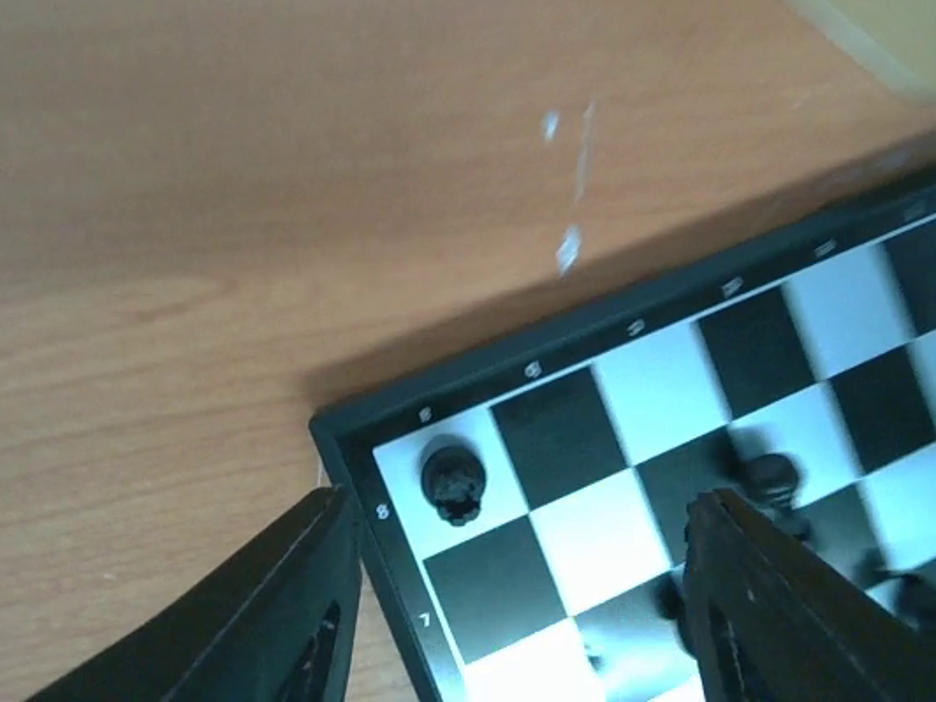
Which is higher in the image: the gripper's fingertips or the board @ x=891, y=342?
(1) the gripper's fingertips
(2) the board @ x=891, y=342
2
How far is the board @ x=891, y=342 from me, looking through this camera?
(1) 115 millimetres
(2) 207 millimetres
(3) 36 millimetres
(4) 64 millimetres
2
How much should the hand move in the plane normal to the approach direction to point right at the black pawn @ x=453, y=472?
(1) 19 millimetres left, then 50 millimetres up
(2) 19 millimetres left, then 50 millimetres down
2
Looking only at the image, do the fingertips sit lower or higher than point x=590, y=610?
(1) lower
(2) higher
2
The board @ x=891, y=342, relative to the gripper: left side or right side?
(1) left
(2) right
2
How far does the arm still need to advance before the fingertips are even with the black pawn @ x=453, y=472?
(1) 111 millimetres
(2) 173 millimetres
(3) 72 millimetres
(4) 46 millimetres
3
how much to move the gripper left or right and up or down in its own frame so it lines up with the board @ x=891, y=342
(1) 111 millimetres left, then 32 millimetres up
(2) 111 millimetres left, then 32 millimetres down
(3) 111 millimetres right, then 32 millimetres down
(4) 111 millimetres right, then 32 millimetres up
3
